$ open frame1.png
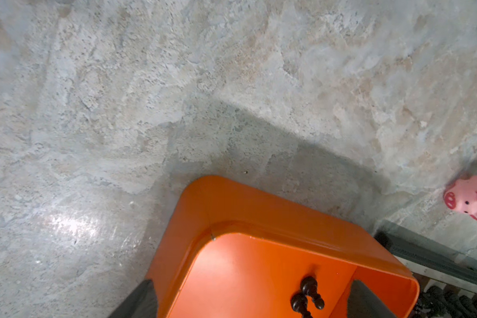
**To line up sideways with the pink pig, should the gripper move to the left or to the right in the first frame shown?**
Right.

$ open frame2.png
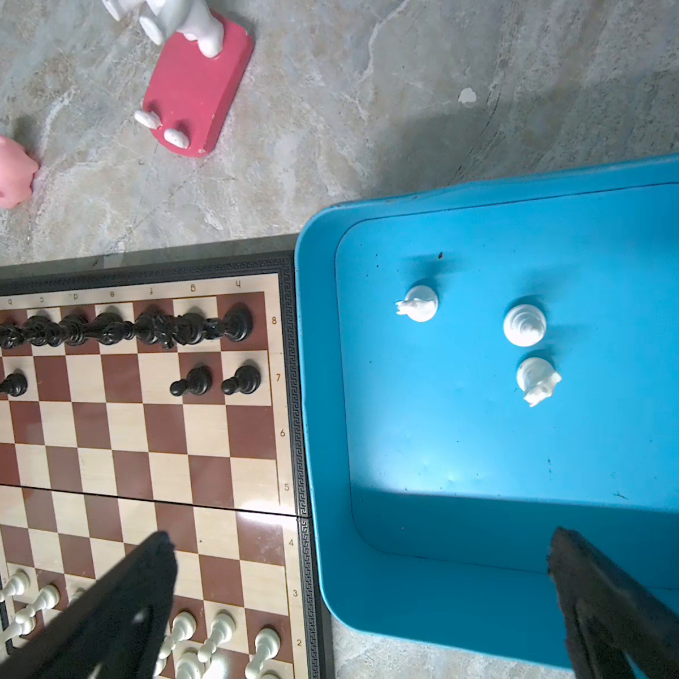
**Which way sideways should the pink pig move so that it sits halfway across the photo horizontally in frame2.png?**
Right.

